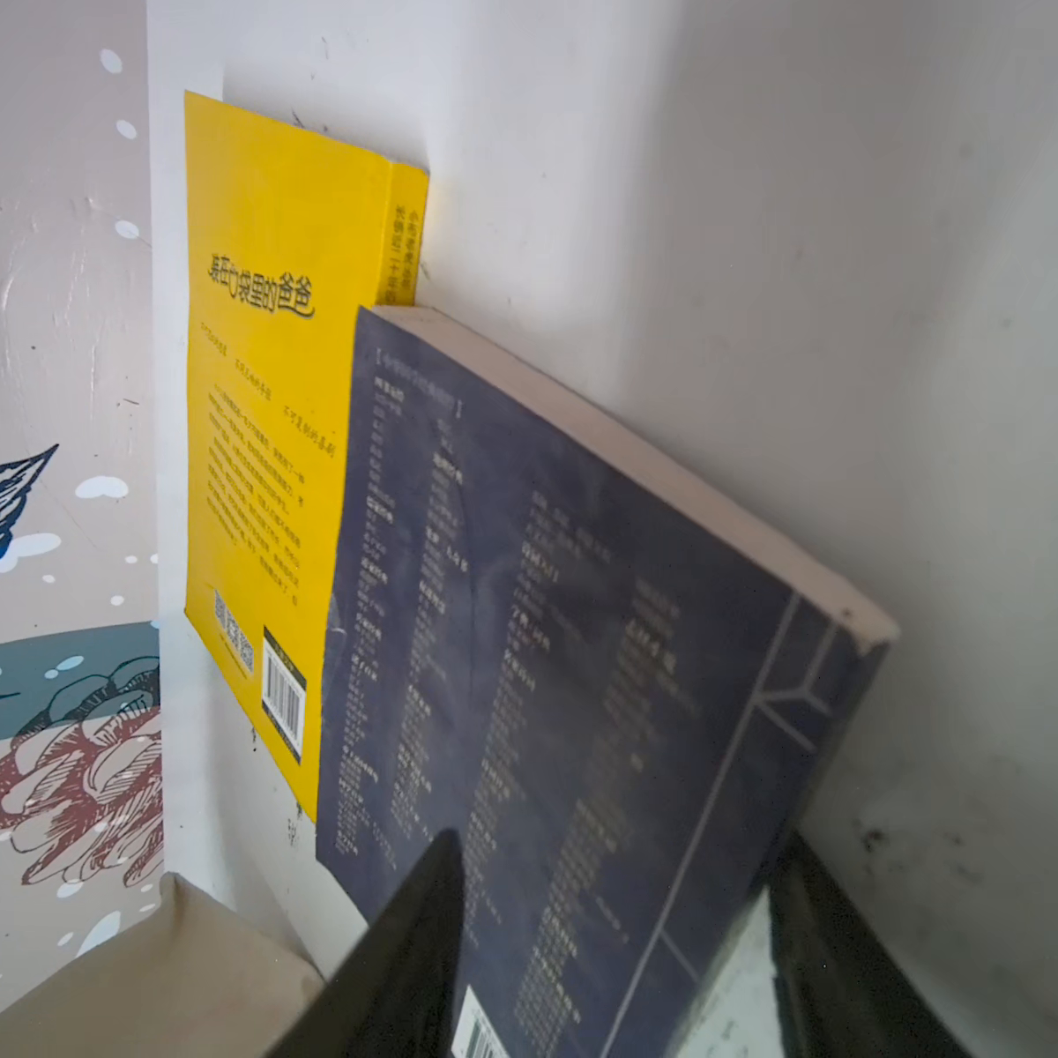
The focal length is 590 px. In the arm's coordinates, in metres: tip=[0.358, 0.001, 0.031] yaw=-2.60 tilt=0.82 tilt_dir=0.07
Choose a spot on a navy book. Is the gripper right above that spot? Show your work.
Navy book: pixel (594, 681)
Going straight down, the gripper lands at: (632, 851)
Gap right in the picture ≈ -0.007 m
Gap up in the picture ≈ 0.025 m
Picture right, in the arm's axes = (cos(yaw), sin(yaw)) = (cos(-2.60), sin(-2.60)) = (-0.857, -0.516)
Picture up, in the arm's axes = (-sin(yaw), cos(yaw)) = (0.516, -0.857)
Move = gap right * picture right + gap up * picture up = -0.007 * (-0.857, -0.516) + 0.025 * (0.516, -0.857) = (0.019, -0.018) m
Target = tip + move = (0.358, 0.001) + (0.019, -0.018) = (0.377, -0.017) m
Length of the move = sqrt(0.019^2 + (-0.018)^2) = 0.026 m
Lined up (within 0.02 m)? 0.026 >= 0.02, so no
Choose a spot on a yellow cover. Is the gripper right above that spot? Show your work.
Yellow cover: pixel (300, 207)
Going straight down, the gripper lands at: (632, 851)
Gap right in the picture ≈ -0.125 m
Gap up in the picture ≈ 0.123 m
Picture right, in the arm's axes = (cos(yaw), sin(yaw)) = (cos(-2.60), sin(-2.60)) = (-0.857, -0.516)
Picture up, in the arm's axes = (-sin(yaw), cos(yaw)) = (0.516, -0.857)
Move = gap right * picture right + gap up * picture up = -0.125 * (-0.857, -0.516) + 0.123 * (0.516, -0.857) = (0.171, -0.041) m
Target = tip + move = (0.358, 0.001) + (0.171, -0.041) = (0.529, -0.040) m
Length of the move = sqrt(0.171^2 + (-0.041)^2) = 0.176 m
Lined up (within 0.02 m)? 0.176 >= 0.02, so no
